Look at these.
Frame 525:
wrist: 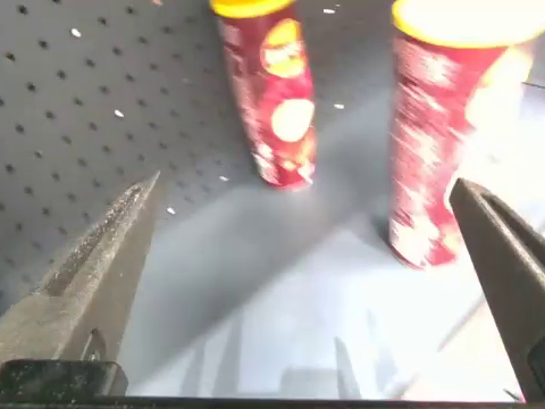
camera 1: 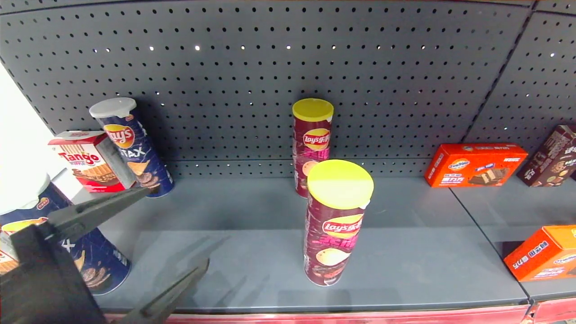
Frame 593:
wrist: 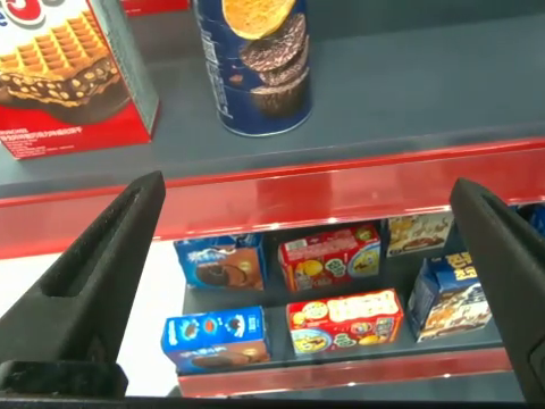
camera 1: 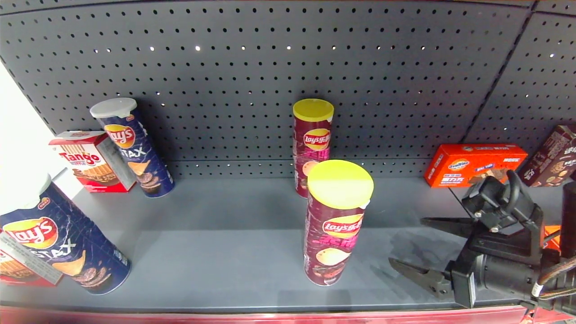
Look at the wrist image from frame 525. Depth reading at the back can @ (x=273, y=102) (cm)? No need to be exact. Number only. 36
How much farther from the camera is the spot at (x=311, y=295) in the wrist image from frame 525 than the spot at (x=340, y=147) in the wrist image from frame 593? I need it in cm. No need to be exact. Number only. 10
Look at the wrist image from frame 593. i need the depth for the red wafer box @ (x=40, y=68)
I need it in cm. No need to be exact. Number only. 20
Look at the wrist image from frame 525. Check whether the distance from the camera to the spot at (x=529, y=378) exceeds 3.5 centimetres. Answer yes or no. Yes
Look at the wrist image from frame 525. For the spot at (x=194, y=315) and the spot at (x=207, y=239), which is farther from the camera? spot at (x=207, y=239)
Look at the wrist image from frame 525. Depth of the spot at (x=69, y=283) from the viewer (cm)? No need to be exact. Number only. 8
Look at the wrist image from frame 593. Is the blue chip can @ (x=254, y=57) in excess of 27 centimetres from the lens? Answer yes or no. No
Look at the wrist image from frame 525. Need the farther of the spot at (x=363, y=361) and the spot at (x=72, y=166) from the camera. spot at (x=72, y=166)
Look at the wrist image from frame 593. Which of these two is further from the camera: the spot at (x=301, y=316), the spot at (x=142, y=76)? spot at (x=301, y=316)
